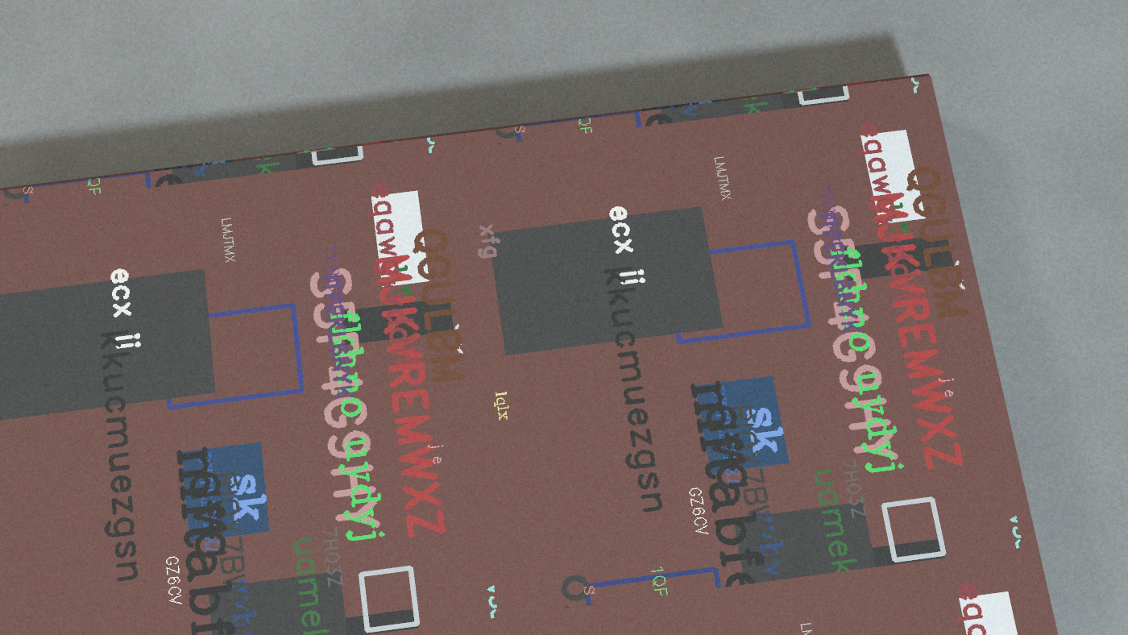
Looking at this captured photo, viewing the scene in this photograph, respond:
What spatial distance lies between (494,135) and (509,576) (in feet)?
0.262

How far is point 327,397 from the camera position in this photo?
0.436 m

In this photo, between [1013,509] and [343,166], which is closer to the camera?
[1013,509]

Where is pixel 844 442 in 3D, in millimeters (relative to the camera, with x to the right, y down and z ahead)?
(46, 20, 433)

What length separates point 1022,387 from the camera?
1.484 feet

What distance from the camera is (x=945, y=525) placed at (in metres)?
0.426

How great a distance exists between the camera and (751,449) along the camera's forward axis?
0.432 meters

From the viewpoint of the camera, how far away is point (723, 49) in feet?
1.578

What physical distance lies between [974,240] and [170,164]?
142 mm

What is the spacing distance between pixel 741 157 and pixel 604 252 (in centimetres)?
3.0

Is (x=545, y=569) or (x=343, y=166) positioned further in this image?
(x=343, y=166)

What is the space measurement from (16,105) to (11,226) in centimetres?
3.5

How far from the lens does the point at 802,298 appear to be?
0.444 metres

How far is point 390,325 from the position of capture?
442 millimetres

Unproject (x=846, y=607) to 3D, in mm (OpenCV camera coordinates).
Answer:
(45, 46, 421)

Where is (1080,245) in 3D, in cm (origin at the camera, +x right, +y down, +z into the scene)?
(9.0, -1.3, 46.4)

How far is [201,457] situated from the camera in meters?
0.432

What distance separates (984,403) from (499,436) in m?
0.079

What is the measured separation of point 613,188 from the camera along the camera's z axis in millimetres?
453

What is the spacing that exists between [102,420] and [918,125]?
5.77 inches
